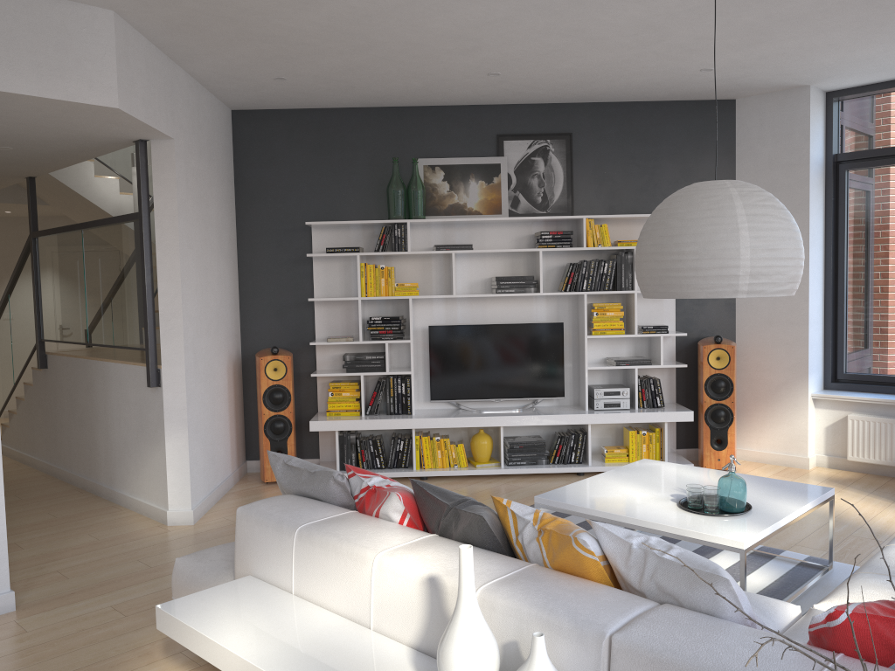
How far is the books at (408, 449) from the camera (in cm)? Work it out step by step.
Edges: (410, 430), (409, 468)
Real size ≈ 30.2 cm
Size in pixels = √((410 - 409)² + (468 - 430)²) = 38 px
Focal length ≈ 780 px
Distance = focal length × real size / size in pixels = 780 × 30.2 / 38 = 619.9 cm
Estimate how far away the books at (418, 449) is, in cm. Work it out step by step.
Edges: (417, 432), (418, 470)
Real size ≈ 30.4 cm
Size in pixels = √((418 - 417)² + (470 - 432)²) = 38 px
Distance = focal length × real size / size in pixels = 780 × 30.4 / 38 = 624.0 cm
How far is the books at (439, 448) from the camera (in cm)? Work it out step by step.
Edges: (437, 433), (441, 468)
Real size ≈ 28.1 cm
Size in pixels = √((441 - 437)² + (468 - 433)²) = 35 px
Distance = focal length × real size / size in pixels = 780 × 28.1 / 35 = 626.2 cm
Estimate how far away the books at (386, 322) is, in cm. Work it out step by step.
Edges: (367, 321), (405, 321)
Real size ≈ 31.2 cm
Size in pixels = 405 - 367 = 38 px
Distance = focal length × real size / size in pixels = 780 × 31.2 / 38 = 640.4 cm
